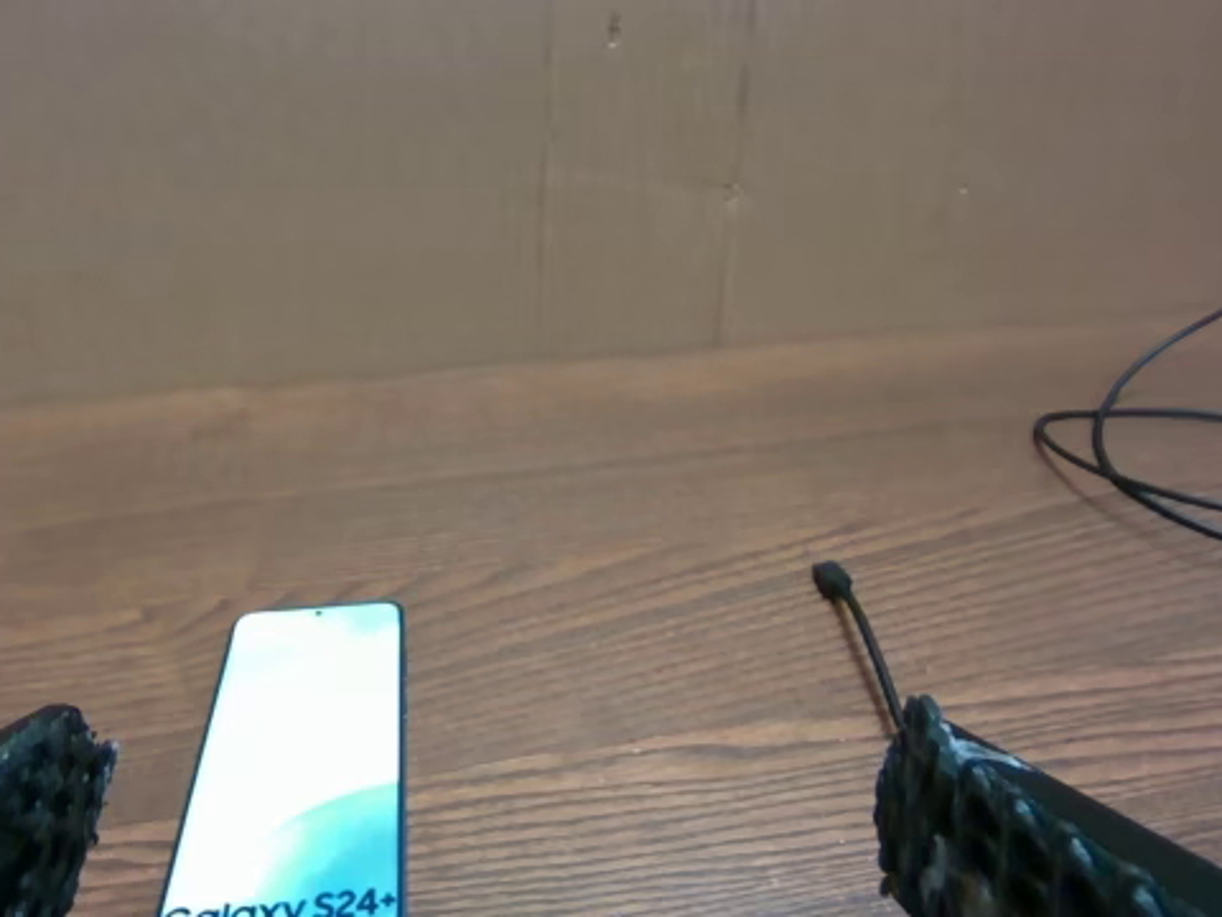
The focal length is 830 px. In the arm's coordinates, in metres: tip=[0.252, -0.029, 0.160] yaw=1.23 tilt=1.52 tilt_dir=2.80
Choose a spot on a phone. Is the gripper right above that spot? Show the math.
Phone: pixel (291, 839)
Spot straight below the gripper: below the image
Offset right in the image: about -0.067 m
Offset up in the image: about 0.110 m
Image right, in the arm's axes = (cos(yaw), sin(yaw)) = (cos(1.23), sin(1.23)) = (0.334, 0.942)
Image up, in the arm's axes = (-sin(yaw), cos(yaw)) = (-0.942, 0.334)
Move = offset right * image right + offset up * image up = -0.067 * (0.334, 0.942) + 0.110 * (-0.942, 0.334) = (-0.126, -0.026) m
New position = tip + move = (0.252, -0.029) + (-0.126, -0.026) = (0.126, -0.055) m
Length of the move = sqrt((-0.126)^2 + (-0.026)^2) = 0.129 m
Lined up (within 0.02 m)? 0.129 >= 0.02, so no
